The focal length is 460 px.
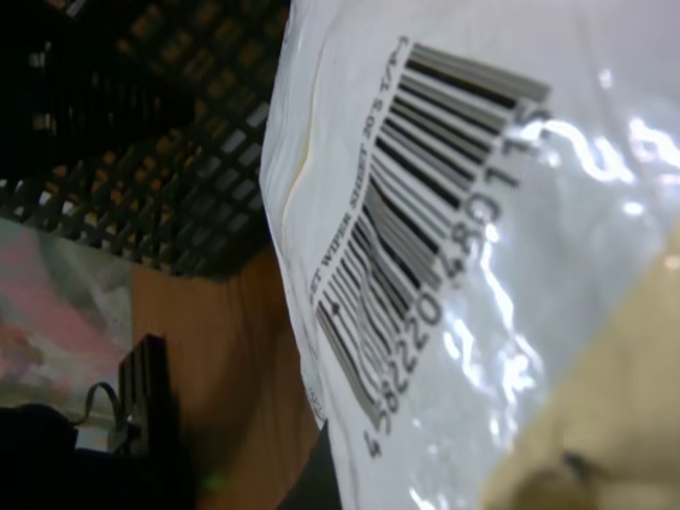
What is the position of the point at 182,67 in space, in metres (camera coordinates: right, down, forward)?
(-0.128, -0.154, 0.385)

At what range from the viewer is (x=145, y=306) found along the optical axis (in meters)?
0.70

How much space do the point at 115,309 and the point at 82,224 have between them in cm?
60.4

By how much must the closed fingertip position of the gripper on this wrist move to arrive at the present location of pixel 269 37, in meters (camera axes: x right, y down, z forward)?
(-0.065, -0.216, 0.293)

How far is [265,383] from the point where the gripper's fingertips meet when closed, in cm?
36.2

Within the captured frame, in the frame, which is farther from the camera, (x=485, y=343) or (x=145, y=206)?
(x=145, y=206)

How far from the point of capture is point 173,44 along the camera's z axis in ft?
1.22

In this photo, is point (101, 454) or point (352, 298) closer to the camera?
point (352, 298)

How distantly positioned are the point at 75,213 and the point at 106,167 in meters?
0.06

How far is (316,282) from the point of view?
0.08 meters

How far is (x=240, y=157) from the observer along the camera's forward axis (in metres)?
0.46

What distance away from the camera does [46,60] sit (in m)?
0.17

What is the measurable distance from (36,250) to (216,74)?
69.0 cm

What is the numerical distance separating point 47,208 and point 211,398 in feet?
0.78

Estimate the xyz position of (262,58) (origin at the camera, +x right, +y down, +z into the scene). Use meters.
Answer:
(-0.065, -0.168, 0.397)

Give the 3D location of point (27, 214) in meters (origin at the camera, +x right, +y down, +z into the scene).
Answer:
(-0.284, -0.037, 0.442)

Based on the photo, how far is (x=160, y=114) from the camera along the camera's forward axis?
20.4cm

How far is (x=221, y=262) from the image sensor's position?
0.55m

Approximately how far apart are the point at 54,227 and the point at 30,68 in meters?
0.33

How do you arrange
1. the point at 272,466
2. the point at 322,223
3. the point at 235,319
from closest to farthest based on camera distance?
the point at 322,223 < the point at 272,466 < the point at 235,319

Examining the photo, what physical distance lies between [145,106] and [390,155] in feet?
0.54

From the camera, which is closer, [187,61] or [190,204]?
[187,61]

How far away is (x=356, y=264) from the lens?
73mm

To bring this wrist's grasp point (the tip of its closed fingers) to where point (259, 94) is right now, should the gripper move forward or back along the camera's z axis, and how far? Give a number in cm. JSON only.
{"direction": "forward", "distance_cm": 32.2}

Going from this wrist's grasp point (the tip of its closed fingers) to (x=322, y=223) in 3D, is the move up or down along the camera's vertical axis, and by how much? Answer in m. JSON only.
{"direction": "up", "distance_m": 0.040}

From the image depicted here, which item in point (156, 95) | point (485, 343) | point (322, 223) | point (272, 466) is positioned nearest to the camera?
point (485, 343)

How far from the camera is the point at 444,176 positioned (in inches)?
2.37
